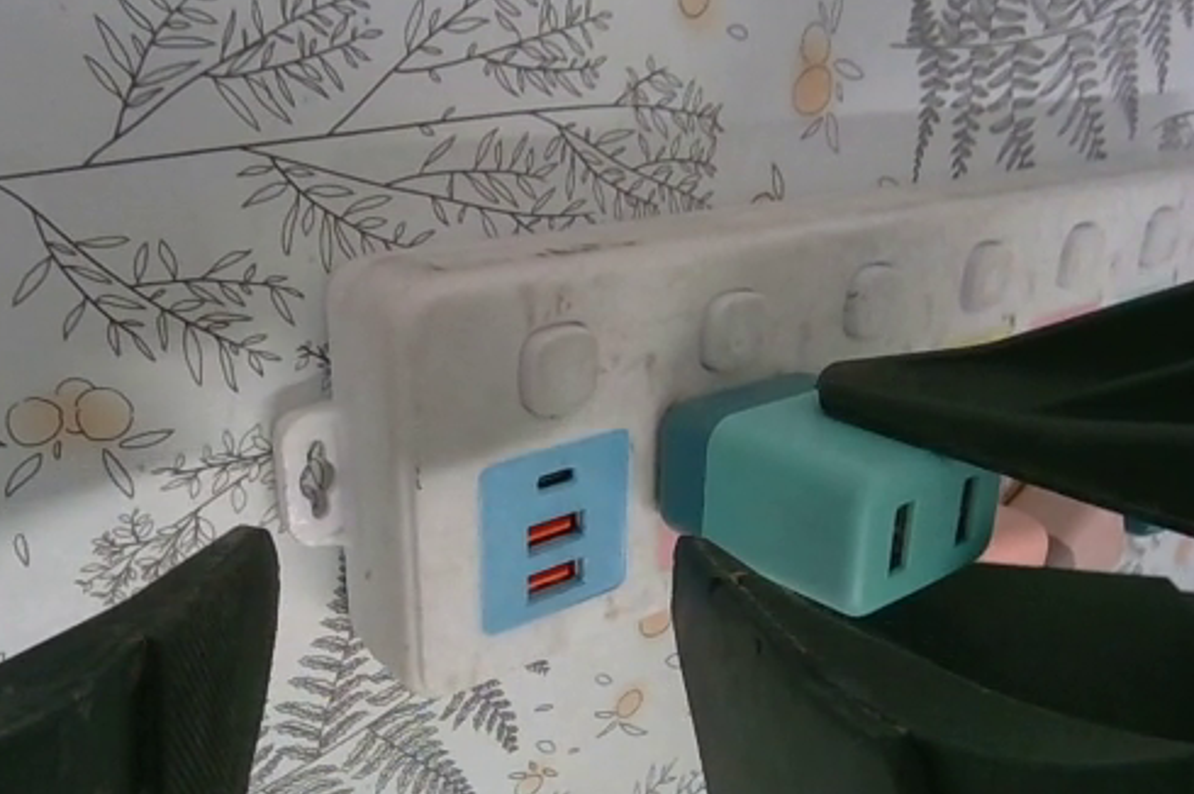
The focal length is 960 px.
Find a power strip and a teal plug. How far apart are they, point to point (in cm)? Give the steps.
Power strip: at (508, 373), depth ≈ 15.9 cm
Teal plug: at (849, 515), depth ≈ 14.7 cm
Offset across the image ≈ 5.7 cm
Depth offset = 15.9 - 14.7 = 1.2 cm
Total distance = √(offset across the image² + depth offset²) = √(5.7² + 1.2²) = 5.8 cm
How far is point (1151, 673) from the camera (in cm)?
15.2
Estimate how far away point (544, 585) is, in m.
0.181
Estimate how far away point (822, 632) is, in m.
0.099
